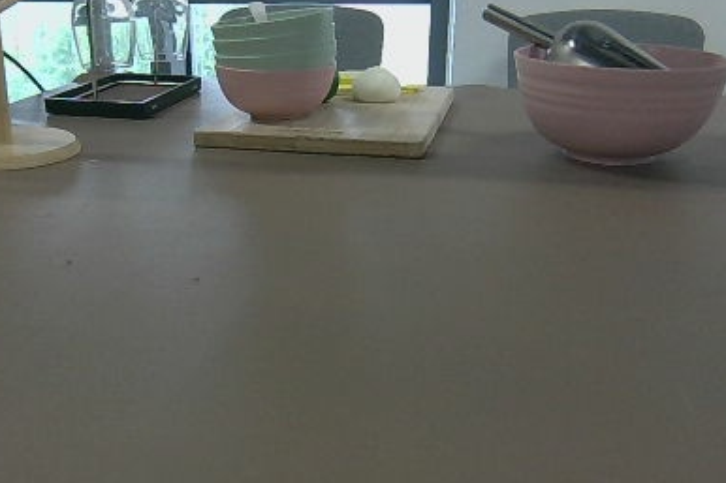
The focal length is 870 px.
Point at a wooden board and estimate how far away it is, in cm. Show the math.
Location: (345, 126)
Edges: (207, 122), (441, 122)
Span in pixels = 441 - 207 = 234 px
Physical span ≈ 24.8 cm
Depth = focal length × physical span / span in pixels = 870 × 24.8 / 234 = 92.2 cm
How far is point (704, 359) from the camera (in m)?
0.448
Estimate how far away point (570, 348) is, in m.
0.460
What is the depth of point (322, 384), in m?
0.427
